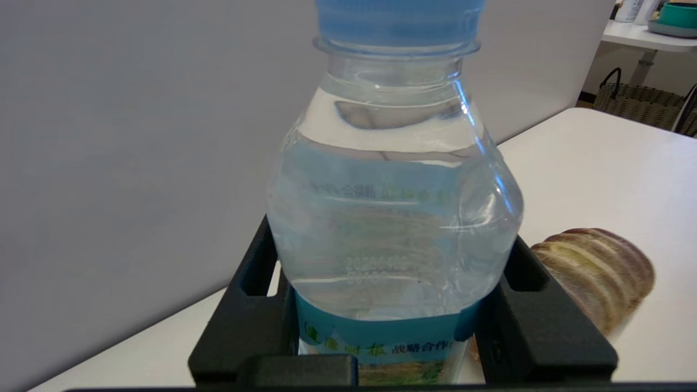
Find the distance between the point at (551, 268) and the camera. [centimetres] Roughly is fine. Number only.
23

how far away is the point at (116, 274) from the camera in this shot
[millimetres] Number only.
215

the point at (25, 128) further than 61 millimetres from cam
Yes

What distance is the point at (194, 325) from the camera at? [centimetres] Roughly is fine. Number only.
25

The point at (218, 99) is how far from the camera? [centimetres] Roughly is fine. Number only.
20

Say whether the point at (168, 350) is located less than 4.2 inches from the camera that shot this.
No

